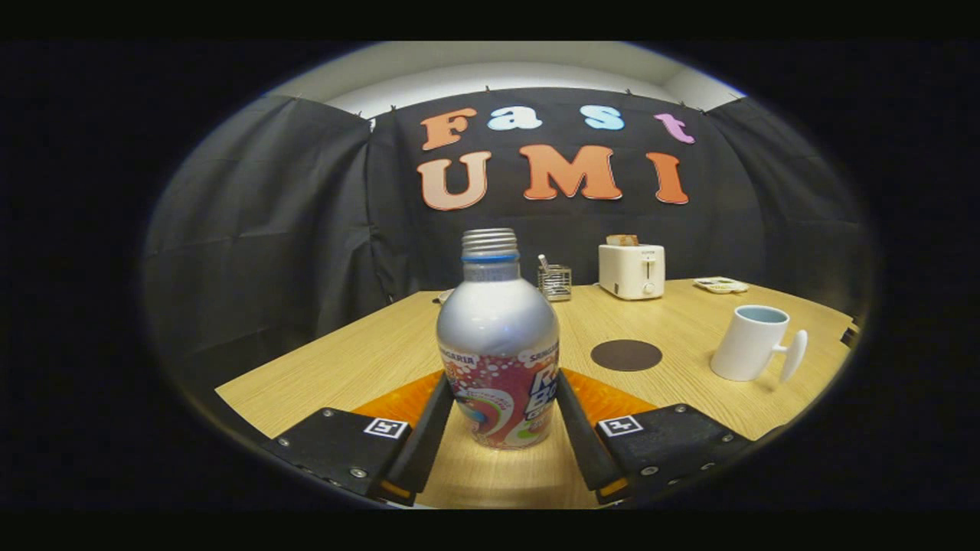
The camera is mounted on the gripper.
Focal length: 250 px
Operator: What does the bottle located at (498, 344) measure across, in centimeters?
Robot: 5.9
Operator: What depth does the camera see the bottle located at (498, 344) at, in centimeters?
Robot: 10.5
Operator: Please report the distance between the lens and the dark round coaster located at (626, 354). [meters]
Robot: 0.281
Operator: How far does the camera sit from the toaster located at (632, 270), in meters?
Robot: 0.501
